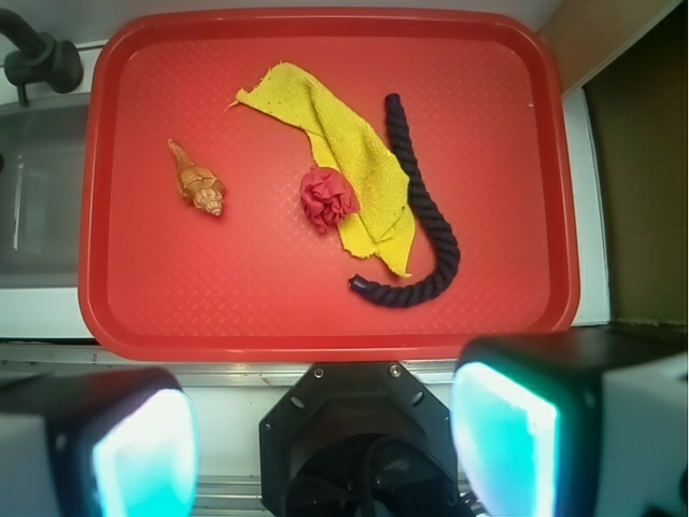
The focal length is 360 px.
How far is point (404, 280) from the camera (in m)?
0.305
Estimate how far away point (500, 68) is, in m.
0.325
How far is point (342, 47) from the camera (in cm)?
32.8
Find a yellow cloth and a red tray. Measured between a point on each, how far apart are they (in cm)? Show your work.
Yellow cloth: pixel (350, 162), depth ≈ 30.7 cm
Red tray: pixel (323, 324), depth ≈ 30.4 cm
Gap in the image plane ≈ 14.2 cm
Depth gap = 30.7 - 30.4 = 0.3 cm
Total distance = √(gap in the image plane² + depth gap²) = √(14.2² + 0.3²) = 14.2 cm
